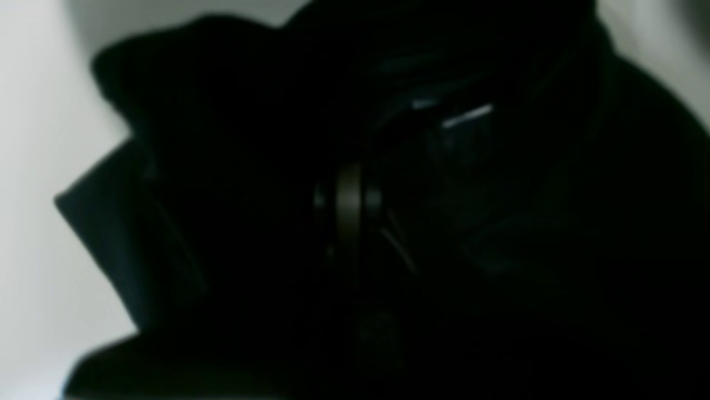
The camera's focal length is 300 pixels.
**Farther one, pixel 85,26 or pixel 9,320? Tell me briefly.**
Of pixel 85,26 and pixel 9,320, the camera is farther from pixel 9,320.

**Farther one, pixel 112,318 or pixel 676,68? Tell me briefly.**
Of pixel 112,318 and pixel 676,68, the camera is farther from pixel 112,318.

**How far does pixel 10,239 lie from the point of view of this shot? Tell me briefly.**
The range from the camera to pixel 10,239 is 17.9 cm.

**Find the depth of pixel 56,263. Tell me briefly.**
The distance between the lens and pixel 56,263 is 17.1 cm.

